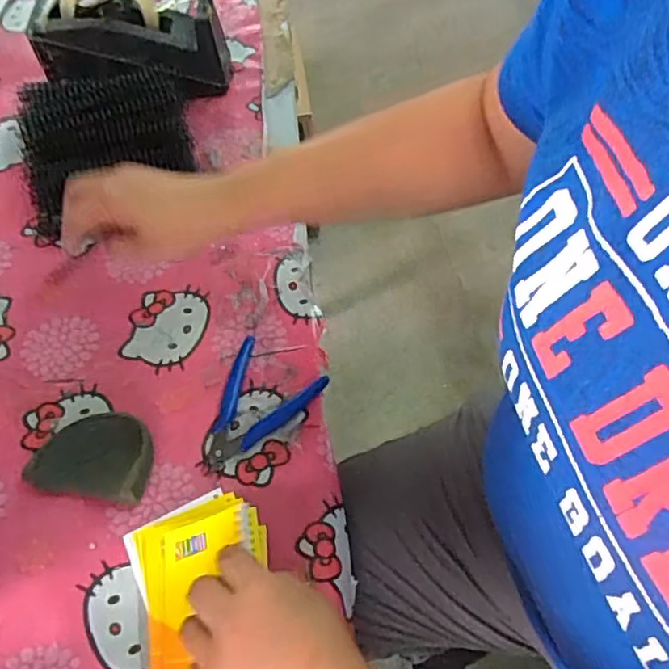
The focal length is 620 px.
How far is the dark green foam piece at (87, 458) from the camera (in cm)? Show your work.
Edges: (26, 462), (153, 461)
True size across the line of sight ≈ 10.2 cm
Apparent size = √((153 − 26)² + (462 − 461)²) = 127 px
Distance from the camera = focal length × true size / apparent size = 620 × 10.2 / 127 = 49.8 cm
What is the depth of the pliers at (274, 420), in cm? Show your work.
Edges: (206, 465), (328, 377)
True size across the line of sight ≈ 13.0 cm
Apparent size = √((328 − 206)² + (465 − 377)²) = 150 px
Distance from the camera = focal length × true size / apparent size = 620 × 13.0 / 150 = 53.7 cm
